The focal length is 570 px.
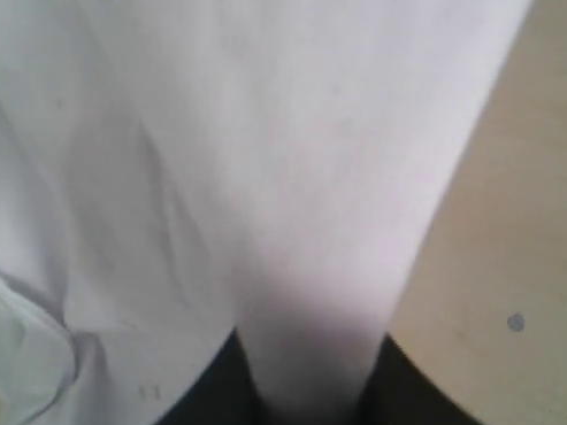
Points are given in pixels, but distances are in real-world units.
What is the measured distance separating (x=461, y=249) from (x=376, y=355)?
6.2cm

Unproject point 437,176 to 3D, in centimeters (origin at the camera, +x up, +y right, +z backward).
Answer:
(1.0, 4.1, -14.9)

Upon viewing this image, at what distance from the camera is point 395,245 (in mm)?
160

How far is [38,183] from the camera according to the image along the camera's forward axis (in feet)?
0.783

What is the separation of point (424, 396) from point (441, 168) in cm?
8.0

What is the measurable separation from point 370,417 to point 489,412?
8.8cm

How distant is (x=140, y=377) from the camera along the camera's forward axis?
234 mm

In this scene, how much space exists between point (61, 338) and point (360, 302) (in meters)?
0.146

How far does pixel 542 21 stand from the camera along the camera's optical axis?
0.124 m

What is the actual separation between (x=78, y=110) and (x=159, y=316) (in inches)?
3.32

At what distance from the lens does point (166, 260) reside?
0.213 meters

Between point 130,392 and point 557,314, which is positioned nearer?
point 557,314

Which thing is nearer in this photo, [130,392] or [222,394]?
[222,394]

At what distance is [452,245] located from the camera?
14.7 cm

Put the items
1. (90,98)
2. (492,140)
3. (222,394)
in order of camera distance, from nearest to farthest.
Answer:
(222,394) < (492,140) < (90,98)

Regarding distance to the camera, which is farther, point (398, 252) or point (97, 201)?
point (97, 201)

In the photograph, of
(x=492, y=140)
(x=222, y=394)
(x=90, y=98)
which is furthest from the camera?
(x=90, y=98)

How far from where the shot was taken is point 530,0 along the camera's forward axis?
126mm

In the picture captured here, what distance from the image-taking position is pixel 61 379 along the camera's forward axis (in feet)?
0.830

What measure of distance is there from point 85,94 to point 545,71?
161mm

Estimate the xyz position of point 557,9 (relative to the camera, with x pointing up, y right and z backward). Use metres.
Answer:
(0.044, 0.060, -0.122)

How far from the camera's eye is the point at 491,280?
143 millimetres

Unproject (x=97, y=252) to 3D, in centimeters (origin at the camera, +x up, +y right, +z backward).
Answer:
(-1.6, -7.4, -23.1)
